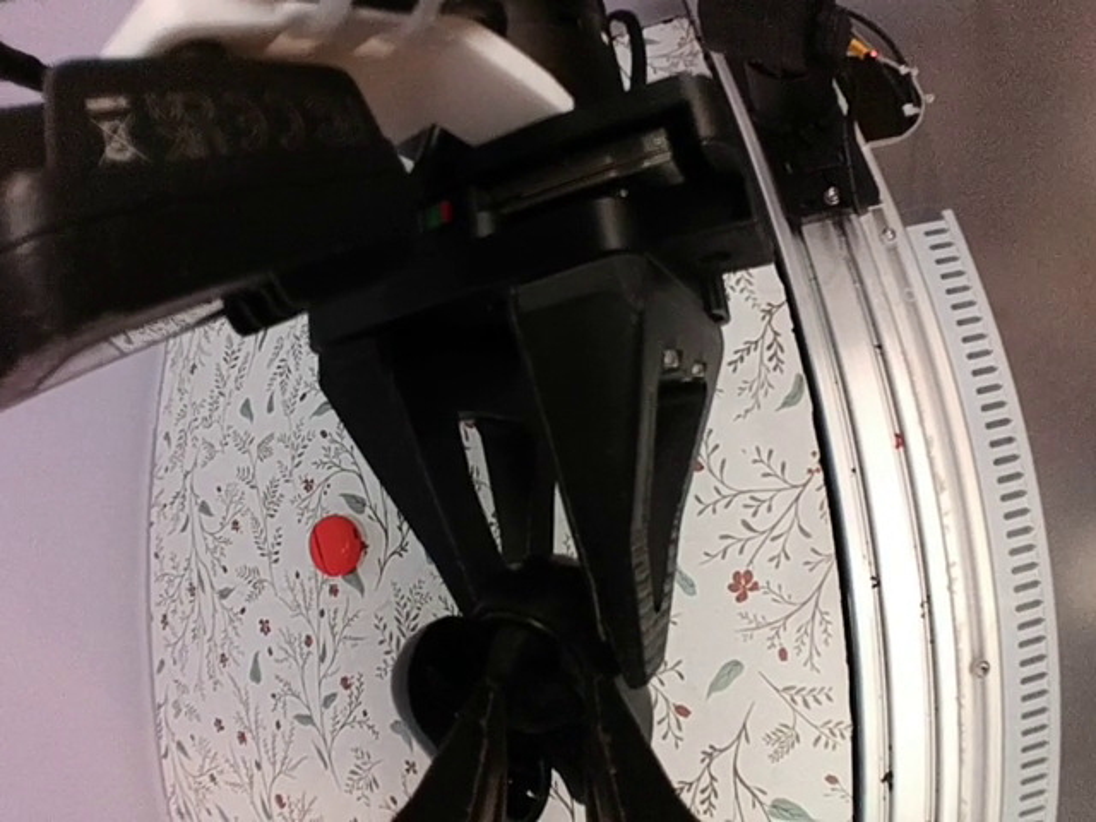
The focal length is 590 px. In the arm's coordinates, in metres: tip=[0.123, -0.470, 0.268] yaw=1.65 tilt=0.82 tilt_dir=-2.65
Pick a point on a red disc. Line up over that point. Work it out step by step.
Red disc: at (336, 538)
Spot straight below the gripper: (544, 698)
Error right in the image ≈ -0.284 m
Error up in the image ≈ 0.045 m
Image right, in the arm's axes = (cos(yaw), sin(yaw)) = (cos(1.65), sin(1.65)) = (-0.079, 0.997)
Image up, in the arm's axes = (-sin(yaw), cos(yaw)) = (-0.997, -0.079)
Move = error right × image right + error up × image up = -0.284 × (-0.079, 0.997) + 0.045 × (-0.997, -0.079) = (-0.022, -0.287) m
New position = tip + move = (0.123, -0.470) + (-0.022, -0.287) = (0.101, -0.757) m
Length of the move = √((-0.022)² + (-0.287)²) = 0.288 m
Lined up before moving (within 0.02 m)? 0.288 ≥ 0.02, so no
